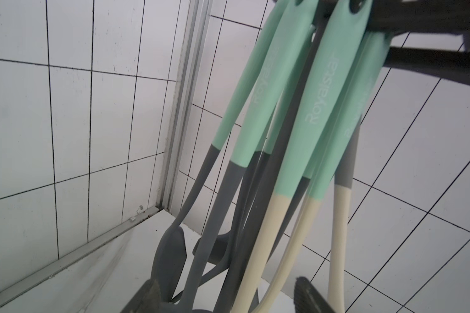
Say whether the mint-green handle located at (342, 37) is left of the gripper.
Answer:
No.
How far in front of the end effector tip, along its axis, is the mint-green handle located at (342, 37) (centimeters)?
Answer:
6 cm.
